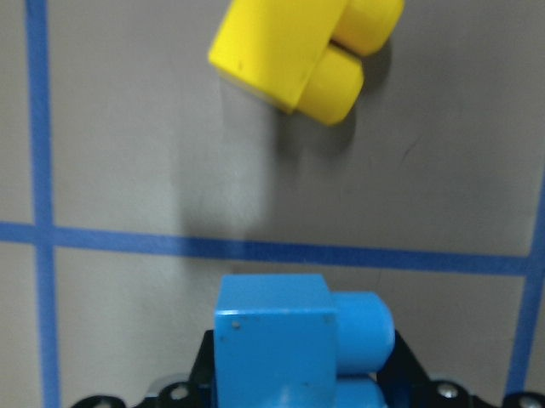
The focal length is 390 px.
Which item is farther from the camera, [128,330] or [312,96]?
[128,330]

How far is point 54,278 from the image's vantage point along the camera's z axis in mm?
195

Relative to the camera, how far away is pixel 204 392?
11.4 centimetres

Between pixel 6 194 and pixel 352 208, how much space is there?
6.51 inches

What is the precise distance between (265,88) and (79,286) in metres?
0.13

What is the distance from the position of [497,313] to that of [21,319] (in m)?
0.24

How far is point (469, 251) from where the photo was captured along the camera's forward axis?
19.1 cm

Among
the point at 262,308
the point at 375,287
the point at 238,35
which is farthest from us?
the point at 375,287

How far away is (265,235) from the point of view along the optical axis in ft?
0.63

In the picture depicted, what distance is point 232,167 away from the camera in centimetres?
18.6

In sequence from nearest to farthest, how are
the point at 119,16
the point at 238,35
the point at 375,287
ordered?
the point at 238,35 → the point at 119,16 → the point at 375,287

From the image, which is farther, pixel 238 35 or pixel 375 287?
pixel 375 287

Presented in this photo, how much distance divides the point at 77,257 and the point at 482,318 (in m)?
0.20

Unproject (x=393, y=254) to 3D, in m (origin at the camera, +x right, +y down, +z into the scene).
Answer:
(0.058, 0.024, 0.192)

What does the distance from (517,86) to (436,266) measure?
0.298 ft

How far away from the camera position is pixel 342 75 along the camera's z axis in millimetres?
157

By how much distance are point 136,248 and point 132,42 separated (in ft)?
0.31

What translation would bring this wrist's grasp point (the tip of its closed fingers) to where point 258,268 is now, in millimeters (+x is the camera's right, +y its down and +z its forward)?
(-20, -27, 34)

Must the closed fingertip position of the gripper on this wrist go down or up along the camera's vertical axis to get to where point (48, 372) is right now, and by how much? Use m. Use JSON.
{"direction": "down", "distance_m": 0.029}

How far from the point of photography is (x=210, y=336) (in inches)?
5.74

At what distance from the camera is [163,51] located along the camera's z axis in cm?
17.7

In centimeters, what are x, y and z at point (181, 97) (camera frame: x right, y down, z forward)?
(-4.2, -5.0, 18.0)

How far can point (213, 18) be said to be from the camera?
6.88 inches

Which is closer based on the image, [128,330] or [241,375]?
[241,375]

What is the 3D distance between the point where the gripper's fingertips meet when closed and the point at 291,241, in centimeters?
5.1

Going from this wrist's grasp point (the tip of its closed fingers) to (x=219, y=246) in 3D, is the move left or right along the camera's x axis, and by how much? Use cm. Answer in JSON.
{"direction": "left", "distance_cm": 3.9}

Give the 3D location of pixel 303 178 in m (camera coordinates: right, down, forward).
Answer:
(0.014, -0.013, 0.187)
